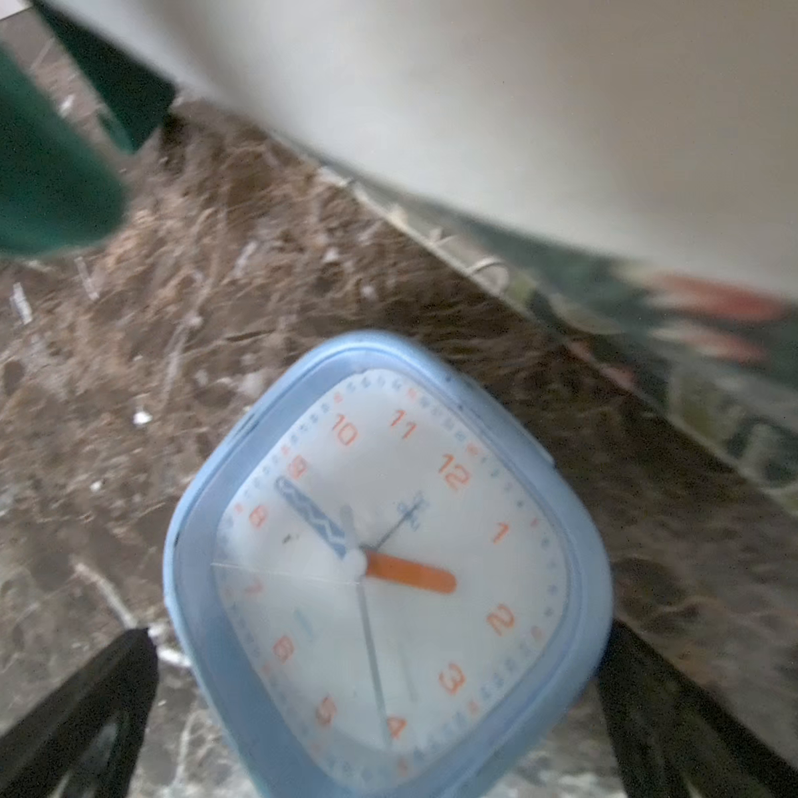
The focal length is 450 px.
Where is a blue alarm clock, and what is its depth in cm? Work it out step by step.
Location: (387, 577)
Edge pixels: (226, 438), (526, 749)
Apparent size = sqrt((526 - 226)^2 + (749 - 438)^2) = 432 px
Actual size: about 9.0 cm
Distance = focal length * actual size / apparent size = 450 * 9.0 / 432 = 9.4 cm
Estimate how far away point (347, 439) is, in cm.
11.2
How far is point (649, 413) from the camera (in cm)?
11.6
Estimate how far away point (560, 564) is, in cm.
8.9
